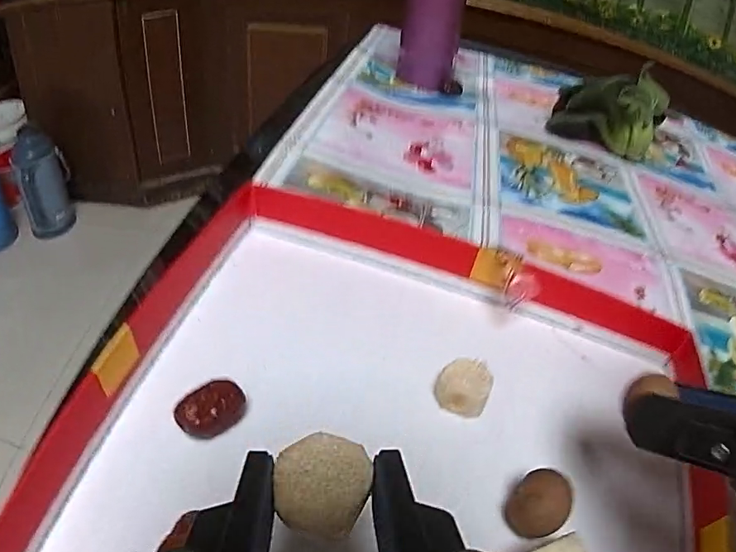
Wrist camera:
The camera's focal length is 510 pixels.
In this image, is the red date at (x=212, y=409) narrower than 30 mm?
(A) No
(B) Yes
(B) Yes
What's the distance to the brown round fruit at (x=538, y=506) from the camera position?
(A) 159 mm
(B) 333 mm
(A) 159 mm
How far does the red date at (x=212, y=409) extend at its longest?
(A) 81 mm
(B) 27 mm
(C) 47 mm
(D) 16 mm
(B) 27 mm
